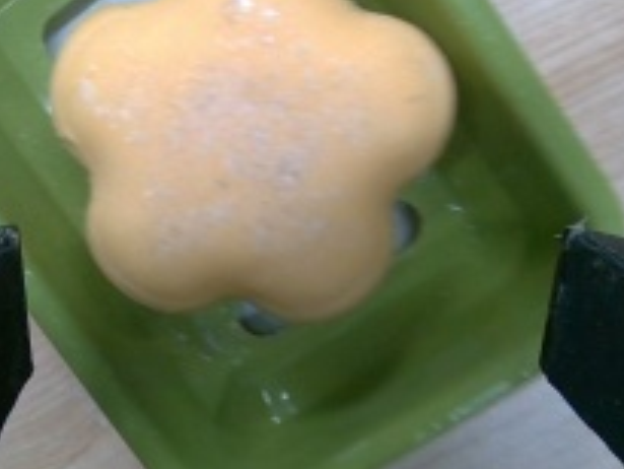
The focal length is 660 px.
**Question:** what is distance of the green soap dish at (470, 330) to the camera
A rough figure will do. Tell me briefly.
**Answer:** 124 mm or so.

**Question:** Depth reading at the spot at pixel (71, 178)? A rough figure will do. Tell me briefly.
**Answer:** I'd say 135 mm.

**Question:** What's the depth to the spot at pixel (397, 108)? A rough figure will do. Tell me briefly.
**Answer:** Approximately 101 mm.

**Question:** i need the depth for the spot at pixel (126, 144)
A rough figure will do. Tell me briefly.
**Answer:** Close to 99 mm.

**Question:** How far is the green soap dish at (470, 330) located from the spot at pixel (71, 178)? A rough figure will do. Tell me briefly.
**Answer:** About 85 mm.

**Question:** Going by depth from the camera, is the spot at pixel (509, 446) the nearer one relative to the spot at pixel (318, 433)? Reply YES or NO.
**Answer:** NO

